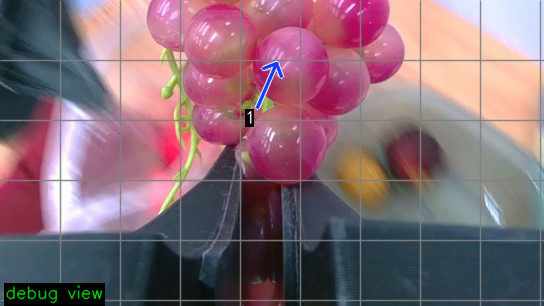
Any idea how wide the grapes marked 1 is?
1.9 cm

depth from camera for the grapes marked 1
10.6 cm

